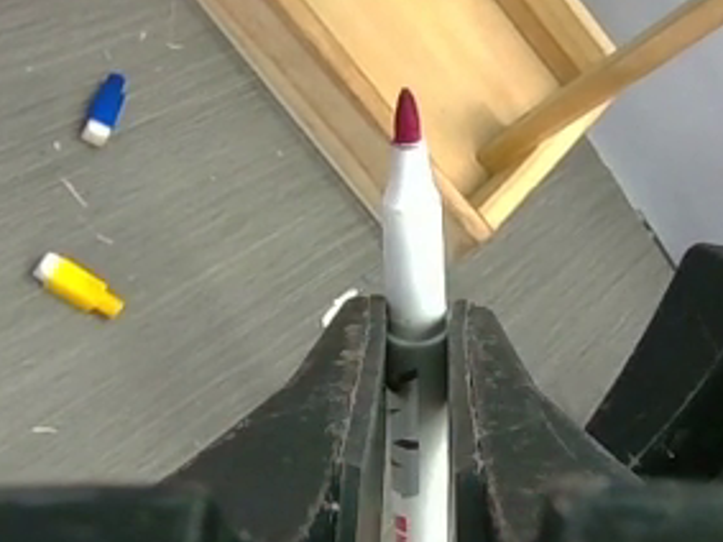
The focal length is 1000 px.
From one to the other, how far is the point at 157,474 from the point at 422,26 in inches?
13.66

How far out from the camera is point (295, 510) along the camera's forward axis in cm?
7.6

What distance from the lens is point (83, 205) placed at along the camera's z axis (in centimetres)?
48.3

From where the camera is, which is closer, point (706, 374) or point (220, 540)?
point (220, 540)

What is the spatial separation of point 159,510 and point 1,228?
0.449 meters

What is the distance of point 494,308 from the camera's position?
613mm

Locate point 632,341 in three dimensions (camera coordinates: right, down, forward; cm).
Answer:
(18.5, 4.8, 67.6)

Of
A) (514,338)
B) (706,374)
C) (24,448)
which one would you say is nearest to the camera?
(706,374)

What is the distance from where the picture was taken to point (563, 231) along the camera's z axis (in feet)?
2.217

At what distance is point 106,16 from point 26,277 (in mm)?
154

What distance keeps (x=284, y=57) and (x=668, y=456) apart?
1.295ft

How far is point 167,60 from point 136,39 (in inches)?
0.75

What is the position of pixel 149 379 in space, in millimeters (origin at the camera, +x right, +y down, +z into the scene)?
(-97, 50, 472)

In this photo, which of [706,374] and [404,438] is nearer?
[404,438]

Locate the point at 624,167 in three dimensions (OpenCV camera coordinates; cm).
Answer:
(21.1, -8.3, 78.7)

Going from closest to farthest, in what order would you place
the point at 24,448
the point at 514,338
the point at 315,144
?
the point at 24,448
the point at 315,144
the point at 514,338

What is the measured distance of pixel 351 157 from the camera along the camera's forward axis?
0.568 metres

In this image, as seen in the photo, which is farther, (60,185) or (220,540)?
(60,185)

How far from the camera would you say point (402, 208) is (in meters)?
0.133

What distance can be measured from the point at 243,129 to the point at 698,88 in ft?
1.183

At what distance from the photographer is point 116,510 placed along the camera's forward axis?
35 millimetres

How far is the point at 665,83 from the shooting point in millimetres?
736

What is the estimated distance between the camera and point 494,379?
4.36 inches
